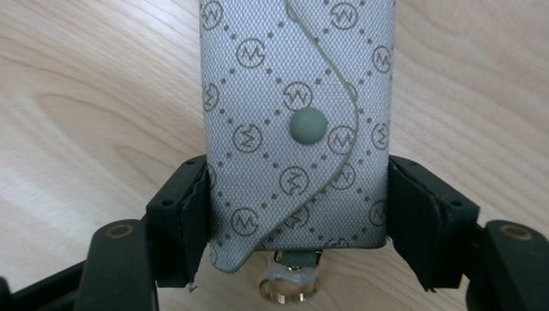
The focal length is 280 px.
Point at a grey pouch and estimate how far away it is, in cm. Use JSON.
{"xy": [298, 55], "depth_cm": 7.8}
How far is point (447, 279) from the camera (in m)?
0.07
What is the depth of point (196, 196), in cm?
7.7
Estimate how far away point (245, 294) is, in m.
0.13
